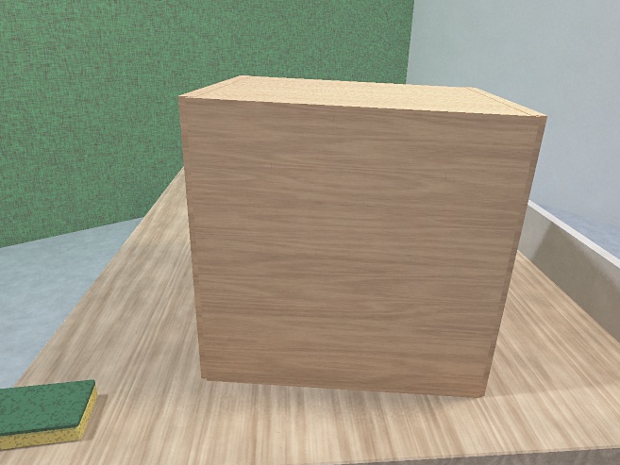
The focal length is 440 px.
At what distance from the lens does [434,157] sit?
41.9 cm

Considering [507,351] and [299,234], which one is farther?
[507,351]

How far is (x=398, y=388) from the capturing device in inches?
21.12

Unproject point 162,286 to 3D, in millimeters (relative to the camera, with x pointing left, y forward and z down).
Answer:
(244, 753, 89)

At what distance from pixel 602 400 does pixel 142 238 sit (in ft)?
2.700

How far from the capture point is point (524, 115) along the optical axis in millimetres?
396

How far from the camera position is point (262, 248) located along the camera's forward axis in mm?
475

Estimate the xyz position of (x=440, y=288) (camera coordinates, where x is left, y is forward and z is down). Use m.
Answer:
(-0.142, 0.476, 0.060)

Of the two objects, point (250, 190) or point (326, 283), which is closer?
point (250, 190)

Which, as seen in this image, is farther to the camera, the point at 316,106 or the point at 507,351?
the point at 507,351

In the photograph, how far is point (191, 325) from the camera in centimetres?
65.6

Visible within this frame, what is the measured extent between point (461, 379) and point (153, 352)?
0.395m

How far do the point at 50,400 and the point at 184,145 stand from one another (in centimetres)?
30.9

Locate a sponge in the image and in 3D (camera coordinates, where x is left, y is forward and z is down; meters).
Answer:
(34, 416), at (0.280, 0.473, 0.187)

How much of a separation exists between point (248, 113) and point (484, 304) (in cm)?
32.1

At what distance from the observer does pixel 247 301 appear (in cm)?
50.4

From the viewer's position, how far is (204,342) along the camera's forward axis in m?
0.532

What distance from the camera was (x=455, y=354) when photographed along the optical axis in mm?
510
